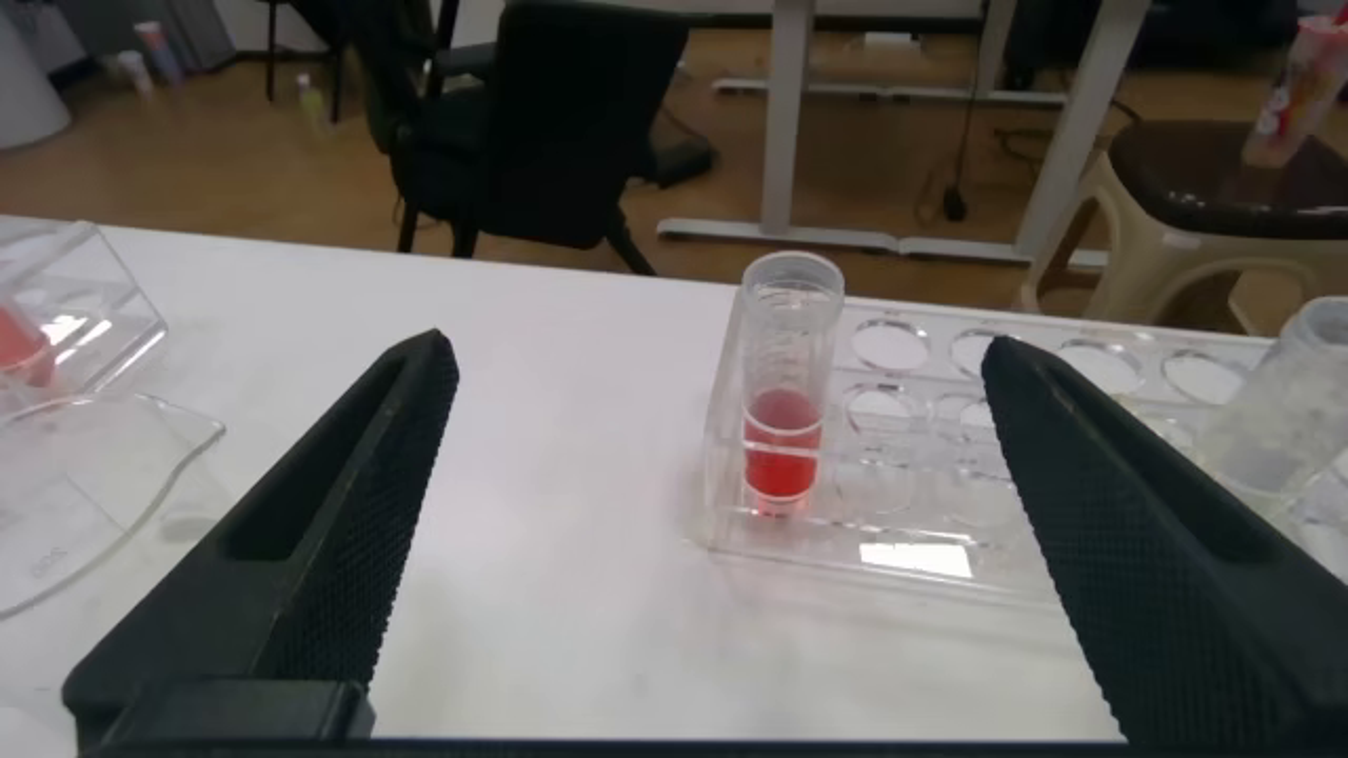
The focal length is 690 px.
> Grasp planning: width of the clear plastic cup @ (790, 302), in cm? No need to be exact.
3
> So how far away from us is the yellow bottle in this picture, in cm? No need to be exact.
213
